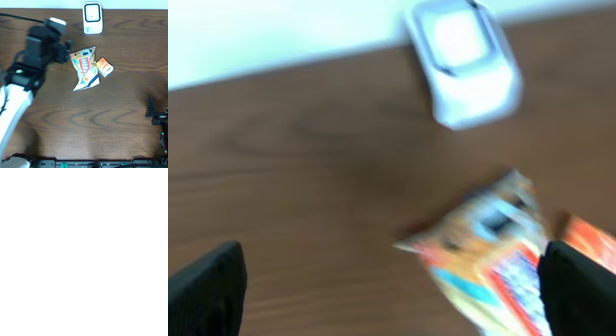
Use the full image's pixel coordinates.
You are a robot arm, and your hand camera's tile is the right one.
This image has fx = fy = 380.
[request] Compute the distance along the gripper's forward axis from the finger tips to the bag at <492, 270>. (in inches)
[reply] 5.7 inches
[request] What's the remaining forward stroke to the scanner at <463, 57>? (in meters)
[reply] 0.328 meters
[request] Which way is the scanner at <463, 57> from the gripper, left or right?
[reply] Right
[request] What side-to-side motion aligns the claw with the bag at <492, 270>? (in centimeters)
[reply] Right: 8.1 centimeters
